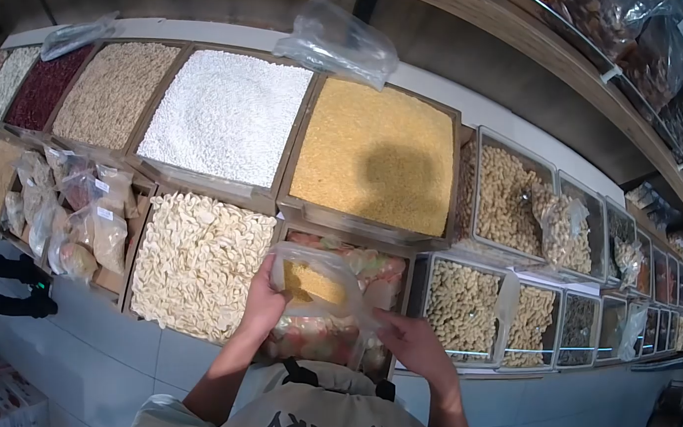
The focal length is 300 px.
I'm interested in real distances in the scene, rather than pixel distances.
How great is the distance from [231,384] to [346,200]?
0.37 metres

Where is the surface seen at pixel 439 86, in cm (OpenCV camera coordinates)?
(26.1, -34.1, 73.1)

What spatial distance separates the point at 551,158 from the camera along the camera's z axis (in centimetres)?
74.8

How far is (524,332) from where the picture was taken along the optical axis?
825 millimetres

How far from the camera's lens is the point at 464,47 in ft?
2.01

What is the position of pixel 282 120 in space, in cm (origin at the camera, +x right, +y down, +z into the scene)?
(-12.5, -19.6, 61.2)

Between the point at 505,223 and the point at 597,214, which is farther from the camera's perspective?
the point at 597,214

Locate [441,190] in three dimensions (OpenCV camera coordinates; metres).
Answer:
(0.203, -0.048, 0.593)

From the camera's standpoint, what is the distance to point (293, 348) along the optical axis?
2.122 feet

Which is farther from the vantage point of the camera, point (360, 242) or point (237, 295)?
point (360, 242)

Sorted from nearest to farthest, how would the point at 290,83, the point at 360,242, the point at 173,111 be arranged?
the point at 173,111 < the point at 290,83 < the point at 360,242

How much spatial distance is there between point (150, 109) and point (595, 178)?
54.15 inches

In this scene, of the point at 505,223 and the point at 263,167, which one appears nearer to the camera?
the point at 263,167

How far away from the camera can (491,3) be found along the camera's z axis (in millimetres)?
284

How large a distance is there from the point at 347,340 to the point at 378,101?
540mm

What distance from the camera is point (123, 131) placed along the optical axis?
0.52 meters

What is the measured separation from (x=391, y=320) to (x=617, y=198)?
3.676 feet

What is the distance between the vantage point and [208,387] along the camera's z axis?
14.97 inches

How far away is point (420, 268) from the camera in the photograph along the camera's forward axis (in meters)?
0.81

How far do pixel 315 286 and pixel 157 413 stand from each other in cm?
37.5

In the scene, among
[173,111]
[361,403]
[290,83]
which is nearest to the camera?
[361,403]

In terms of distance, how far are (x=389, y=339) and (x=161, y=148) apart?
0.56 m

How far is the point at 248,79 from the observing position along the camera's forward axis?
0.61 meters
